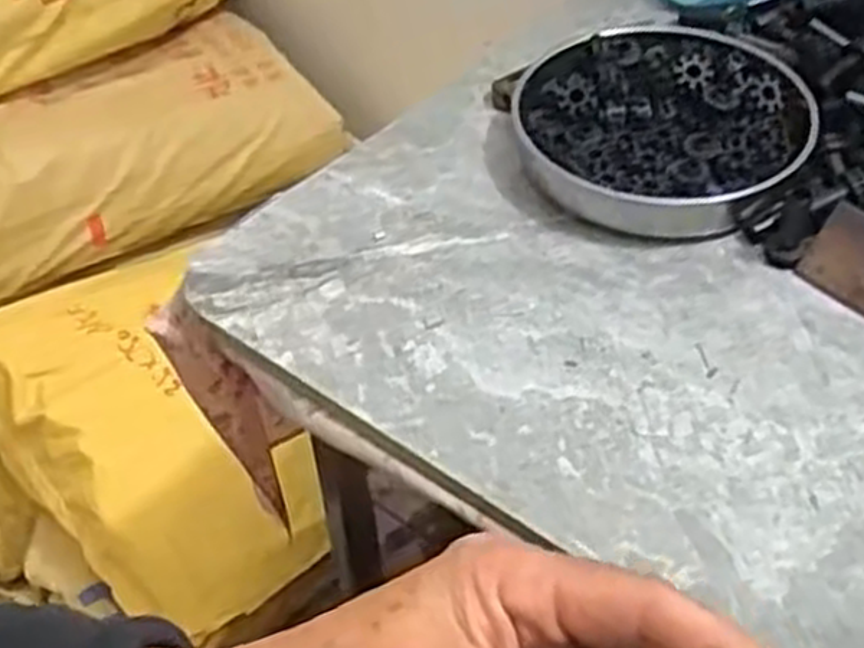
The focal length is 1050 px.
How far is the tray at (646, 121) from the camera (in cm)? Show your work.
Edges: (513, 132), (820, 132)
Actual size: about 14.7 cm
Apparent size = 820 - 513 = 307 px
Distance from the camera = focal length * actual size / apparent size = 1050 * 14.7 / 307 = 50.3 cm
